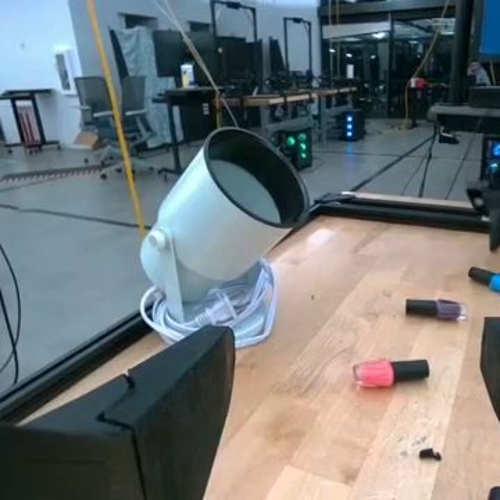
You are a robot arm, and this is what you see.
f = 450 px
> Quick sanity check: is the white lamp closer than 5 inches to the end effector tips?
no
